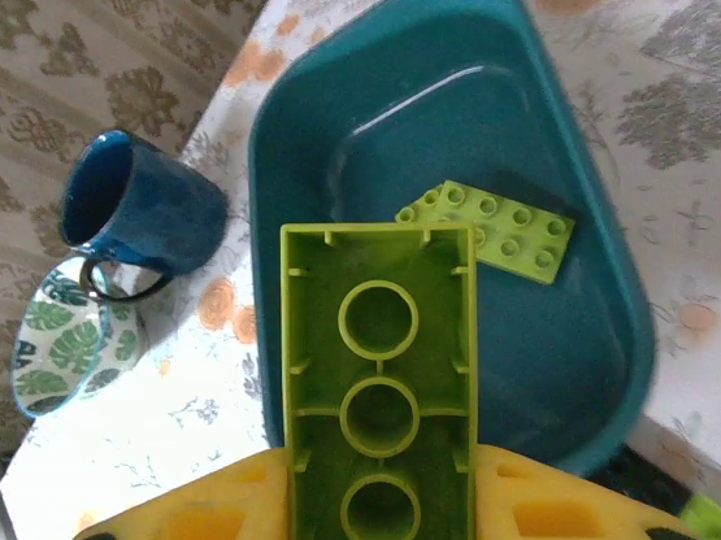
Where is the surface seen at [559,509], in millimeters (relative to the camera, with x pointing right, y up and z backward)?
(28, -34, -69)

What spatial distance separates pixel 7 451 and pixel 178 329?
1.071ft

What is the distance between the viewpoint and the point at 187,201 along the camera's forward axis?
14.31 inches

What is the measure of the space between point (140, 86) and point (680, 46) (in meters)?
0.449

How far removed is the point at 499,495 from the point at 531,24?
203 millimetres

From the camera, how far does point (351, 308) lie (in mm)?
84

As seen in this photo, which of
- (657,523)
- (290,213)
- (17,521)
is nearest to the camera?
(657,523)

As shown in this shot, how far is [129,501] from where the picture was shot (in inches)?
14.33

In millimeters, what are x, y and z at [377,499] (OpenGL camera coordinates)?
(3, -40, -88)

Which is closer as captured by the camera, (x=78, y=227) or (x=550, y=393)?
(x=550, y=393)

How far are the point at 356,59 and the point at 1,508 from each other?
51.4 cm

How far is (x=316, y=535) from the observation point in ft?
0.283

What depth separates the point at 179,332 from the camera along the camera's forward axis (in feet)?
1.272

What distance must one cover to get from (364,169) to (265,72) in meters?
0.164

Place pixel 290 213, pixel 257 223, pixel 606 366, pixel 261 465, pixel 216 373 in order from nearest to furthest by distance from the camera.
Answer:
pixel 261 465 → pixel 606 366 → pixel 257 223 → pixel 290 213 → pixel 216 373

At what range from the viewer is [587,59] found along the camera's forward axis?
0.265 metres

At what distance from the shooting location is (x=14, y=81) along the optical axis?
16.75 inches

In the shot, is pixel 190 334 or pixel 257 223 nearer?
pixel 257 223

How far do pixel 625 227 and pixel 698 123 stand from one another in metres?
0.056

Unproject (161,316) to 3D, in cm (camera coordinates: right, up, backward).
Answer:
(-15.9, -3.7, -40.7)

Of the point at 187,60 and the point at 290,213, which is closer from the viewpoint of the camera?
the point at 290,213

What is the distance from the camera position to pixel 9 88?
0.425m

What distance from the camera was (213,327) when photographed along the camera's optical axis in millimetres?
369
